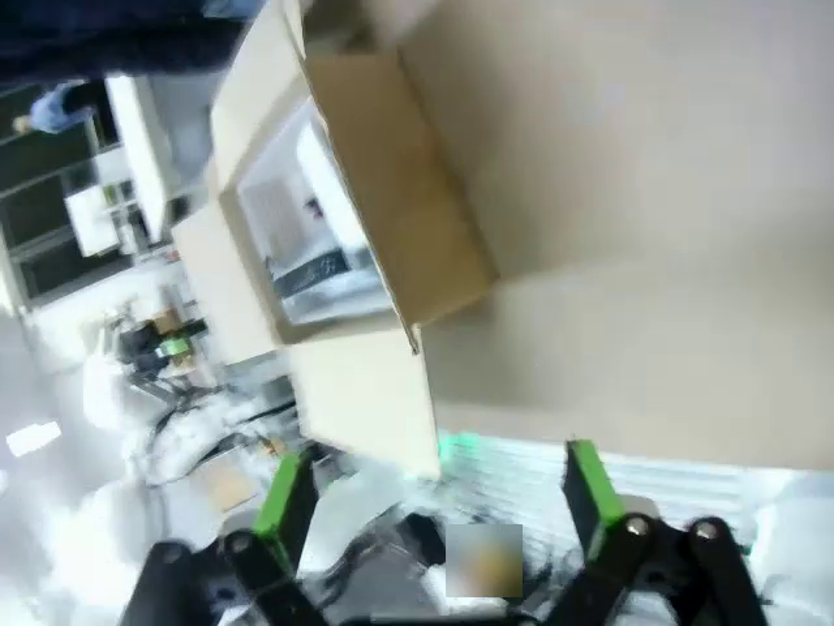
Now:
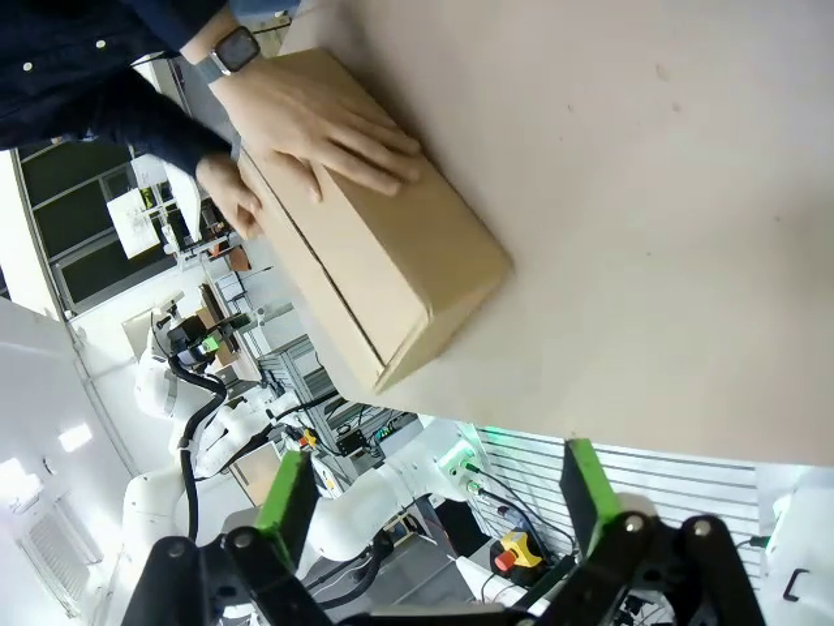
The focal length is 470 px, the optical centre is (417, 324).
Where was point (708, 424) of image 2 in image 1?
[708, 431]
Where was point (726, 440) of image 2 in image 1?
[725, 446]
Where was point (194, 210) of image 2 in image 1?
[158, 210]
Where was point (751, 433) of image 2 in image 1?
[750, 439]
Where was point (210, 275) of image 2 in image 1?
[167, 278]
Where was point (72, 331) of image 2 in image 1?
[26, 329]
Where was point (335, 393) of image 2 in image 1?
[292, 403]
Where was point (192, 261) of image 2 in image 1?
[149, 263]
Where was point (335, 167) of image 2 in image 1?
moved
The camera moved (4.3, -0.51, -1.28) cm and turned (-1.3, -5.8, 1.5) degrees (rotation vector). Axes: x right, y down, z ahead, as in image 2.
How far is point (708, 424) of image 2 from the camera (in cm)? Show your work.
Match in image 1: (708, 431)
Lens distortion: too large to triangulate
Depth ≈ 31.3 cm
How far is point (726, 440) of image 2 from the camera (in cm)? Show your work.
Match in image 1: (725, 446)
Lens distortion: too large to triangulate
Depth ≈ 30.4 cm
